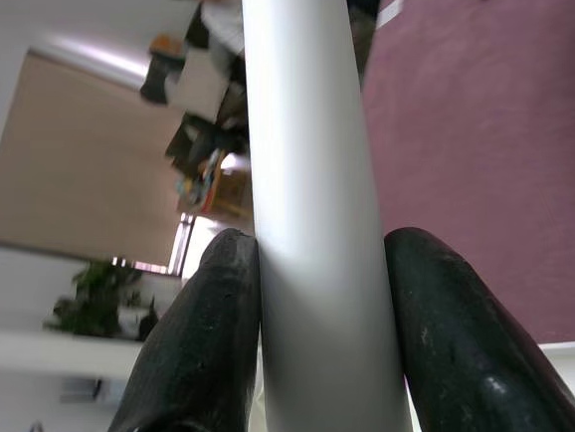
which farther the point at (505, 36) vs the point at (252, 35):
The point at (505, 36).
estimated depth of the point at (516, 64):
312mm.
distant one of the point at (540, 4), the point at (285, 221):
The point at (540, 4).
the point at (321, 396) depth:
74mm.
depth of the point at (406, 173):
400mm.
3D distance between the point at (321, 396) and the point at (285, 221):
35mm.
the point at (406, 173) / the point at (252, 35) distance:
325mm.
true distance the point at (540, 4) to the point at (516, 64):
45mm.
